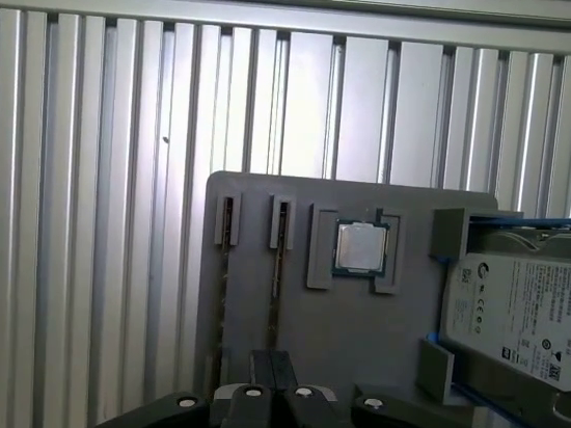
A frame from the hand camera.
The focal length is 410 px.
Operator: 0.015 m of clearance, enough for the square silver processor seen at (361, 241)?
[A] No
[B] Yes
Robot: [A]
